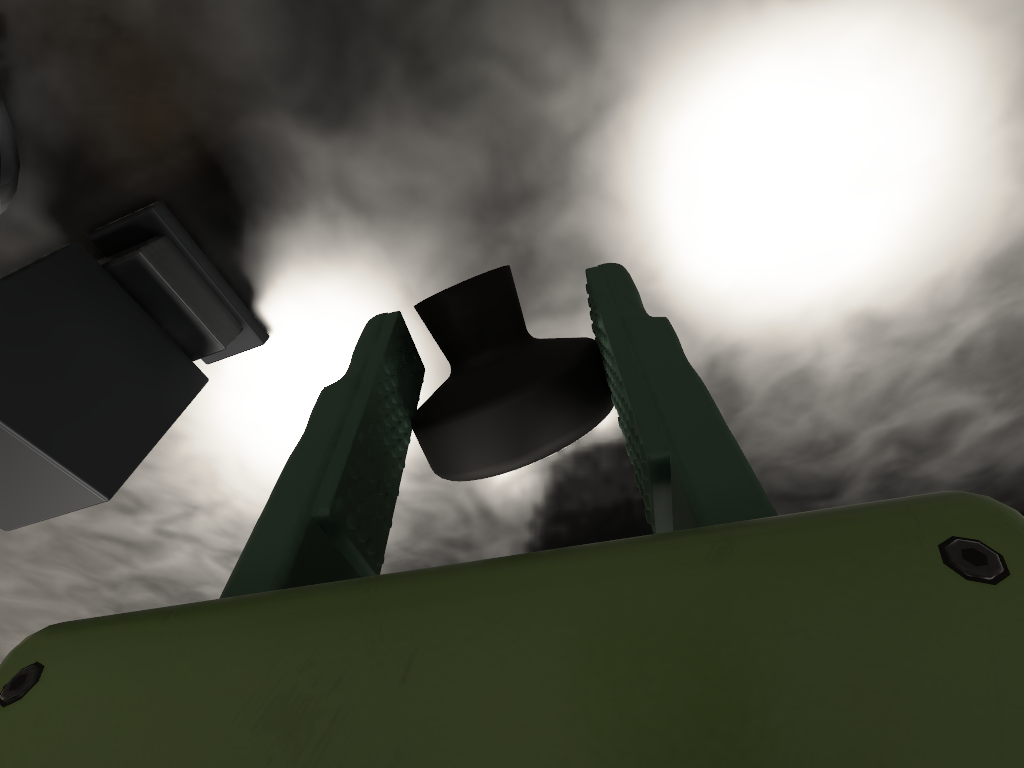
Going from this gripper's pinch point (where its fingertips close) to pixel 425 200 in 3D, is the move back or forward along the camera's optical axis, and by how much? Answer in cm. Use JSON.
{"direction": "forward", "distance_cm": 13.0}

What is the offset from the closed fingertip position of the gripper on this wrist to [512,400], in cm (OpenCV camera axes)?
(0.4, 2.7, -4.1)

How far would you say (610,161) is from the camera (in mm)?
263

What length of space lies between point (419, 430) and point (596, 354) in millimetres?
48

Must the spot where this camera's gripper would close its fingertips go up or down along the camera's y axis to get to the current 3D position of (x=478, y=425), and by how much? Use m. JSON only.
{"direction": "down", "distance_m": 0.033}

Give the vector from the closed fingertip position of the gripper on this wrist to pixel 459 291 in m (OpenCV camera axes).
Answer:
(-0.009, 0.001, -0.031)

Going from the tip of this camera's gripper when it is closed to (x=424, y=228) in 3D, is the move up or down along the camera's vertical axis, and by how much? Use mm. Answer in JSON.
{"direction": "up", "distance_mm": 71}

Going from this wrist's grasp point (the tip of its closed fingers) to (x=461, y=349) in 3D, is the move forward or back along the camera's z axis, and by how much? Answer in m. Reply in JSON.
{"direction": "back", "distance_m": 0.026}

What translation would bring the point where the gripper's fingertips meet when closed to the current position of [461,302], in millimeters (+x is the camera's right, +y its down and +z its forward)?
(-9, 4, -30)

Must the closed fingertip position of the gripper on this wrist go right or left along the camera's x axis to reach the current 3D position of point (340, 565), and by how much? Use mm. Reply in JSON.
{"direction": "left", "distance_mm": 27}

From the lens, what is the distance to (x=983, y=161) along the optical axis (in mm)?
266

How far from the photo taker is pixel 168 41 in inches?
8.95

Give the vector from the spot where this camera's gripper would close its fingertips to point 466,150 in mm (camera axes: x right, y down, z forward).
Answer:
(-21, -105, 114)

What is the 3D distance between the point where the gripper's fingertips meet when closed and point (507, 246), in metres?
0.160

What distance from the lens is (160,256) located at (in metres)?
0.267

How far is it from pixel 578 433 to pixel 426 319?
4.8cm

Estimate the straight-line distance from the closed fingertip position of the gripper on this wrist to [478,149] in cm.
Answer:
15.6

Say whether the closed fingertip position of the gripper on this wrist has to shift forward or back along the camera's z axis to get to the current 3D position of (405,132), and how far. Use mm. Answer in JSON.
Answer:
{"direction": "forward", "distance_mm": 109}

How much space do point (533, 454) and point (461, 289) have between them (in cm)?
4.3

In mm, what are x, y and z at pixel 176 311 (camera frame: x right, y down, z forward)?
(-199, -43, 277)
